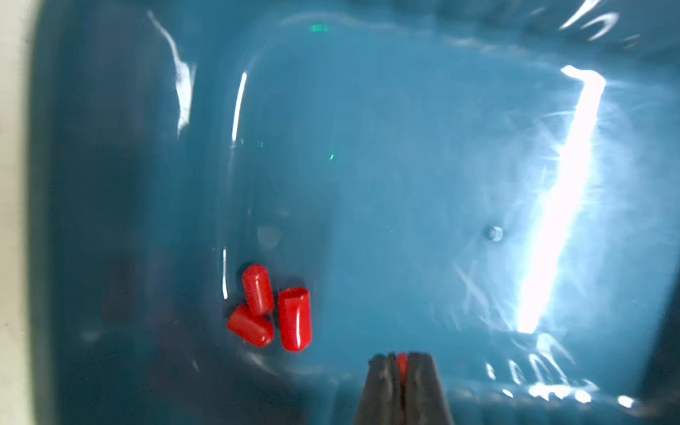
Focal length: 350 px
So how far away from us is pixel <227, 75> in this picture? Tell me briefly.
Depth: 13.0cm.
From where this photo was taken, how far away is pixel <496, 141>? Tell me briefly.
Estimated at 12.8cm.
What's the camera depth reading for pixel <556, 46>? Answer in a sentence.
I'd say 11.3cm.
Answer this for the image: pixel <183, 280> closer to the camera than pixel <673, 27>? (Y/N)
N
